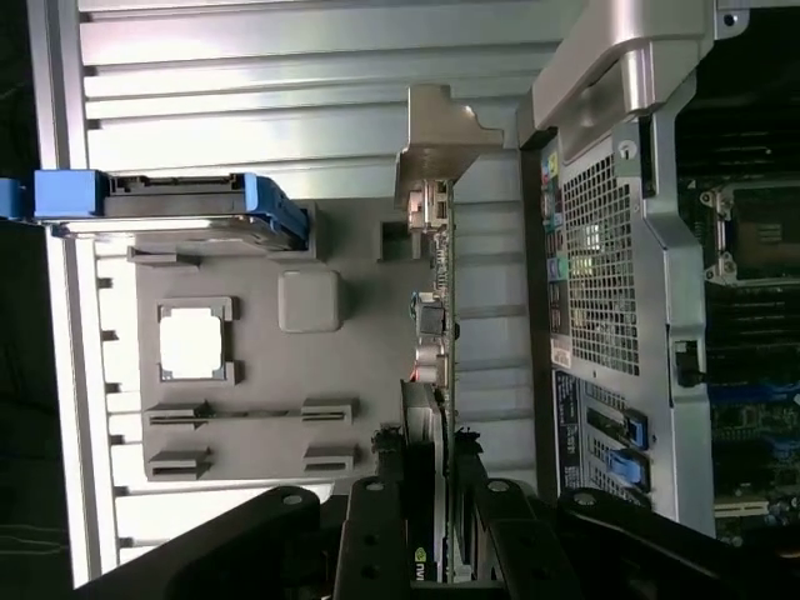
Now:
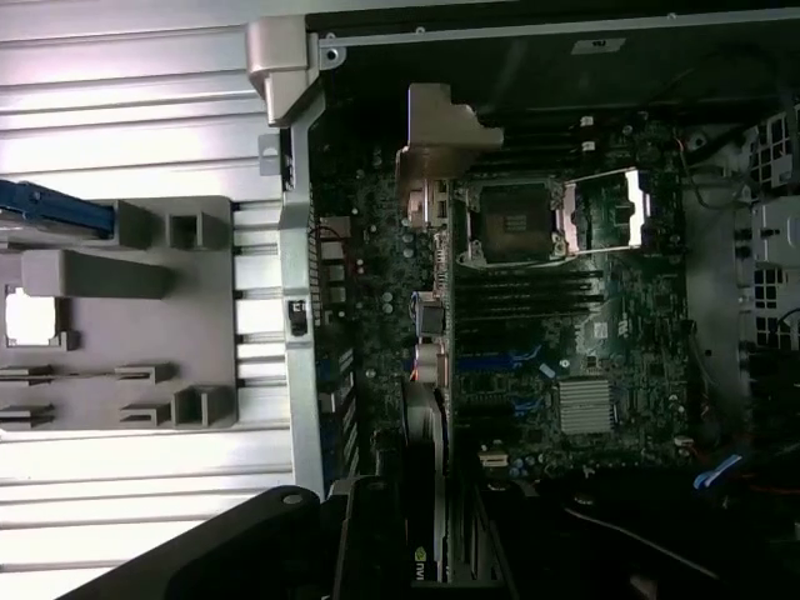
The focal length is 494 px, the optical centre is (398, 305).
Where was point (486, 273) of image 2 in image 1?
[737, 290]
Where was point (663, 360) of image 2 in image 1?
out of view
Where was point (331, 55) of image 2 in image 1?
[729, 21]
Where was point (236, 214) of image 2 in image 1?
hidden
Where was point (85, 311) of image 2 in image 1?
[247, 337]
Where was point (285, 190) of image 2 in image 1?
[645, 197]
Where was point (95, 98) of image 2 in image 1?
[258, 77]
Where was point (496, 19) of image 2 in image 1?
out of view
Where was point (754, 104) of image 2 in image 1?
out of view
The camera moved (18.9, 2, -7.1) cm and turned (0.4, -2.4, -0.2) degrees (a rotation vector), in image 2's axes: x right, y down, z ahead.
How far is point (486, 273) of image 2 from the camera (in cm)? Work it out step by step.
Same point in image 1: (737, 290)
Lens distortion: small
Corrected for the turn = (737, 290) rotated by (-0.4, 2.4, 0.2) degrees = (768, 294)
Disparity in x = 768 - 486 = 282 px
Pixels from centre = 768 - 398 = 370 px
Depth = (focal length × move right - pixels from centre × move ahead) / disparity = (494 × 18.9 - 370 × (-7.1)) / 282 = (9336.6 - (-2627)) / 282 = 11963.6 / 282 = 42.4 cm
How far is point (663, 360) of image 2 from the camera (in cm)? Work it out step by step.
Same point in image 1: out of view, so can't triangulate
Estimated depth ≈ 41.8 cm
